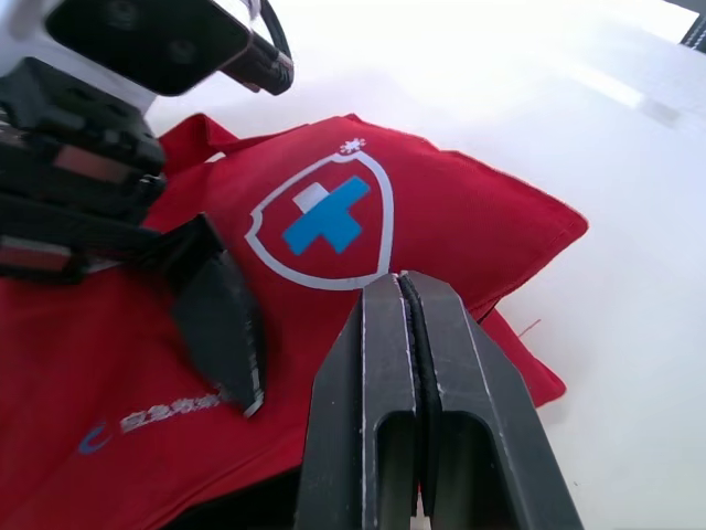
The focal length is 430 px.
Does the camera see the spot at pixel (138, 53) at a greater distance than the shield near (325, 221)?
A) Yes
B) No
B
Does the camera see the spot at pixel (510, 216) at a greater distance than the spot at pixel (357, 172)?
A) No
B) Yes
A
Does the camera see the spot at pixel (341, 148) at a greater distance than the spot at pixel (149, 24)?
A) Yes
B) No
A
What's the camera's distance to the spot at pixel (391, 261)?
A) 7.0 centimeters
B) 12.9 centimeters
B
